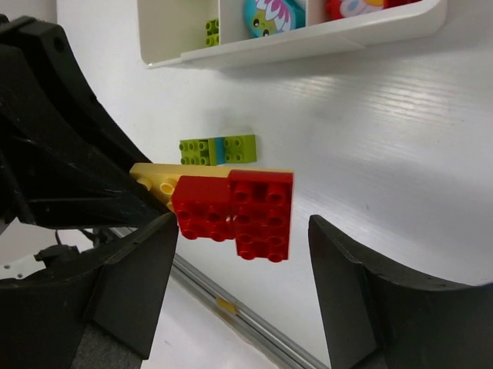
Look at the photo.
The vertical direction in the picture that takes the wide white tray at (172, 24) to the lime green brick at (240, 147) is down.
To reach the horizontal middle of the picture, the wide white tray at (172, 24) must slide right.
